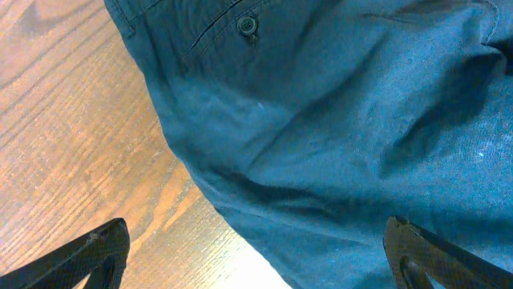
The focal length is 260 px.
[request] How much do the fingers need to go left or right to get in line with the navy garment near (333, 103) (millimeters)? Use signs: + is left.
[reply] -55
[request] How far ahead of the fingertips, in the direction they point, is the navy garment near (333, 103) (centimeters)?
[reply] 10.6
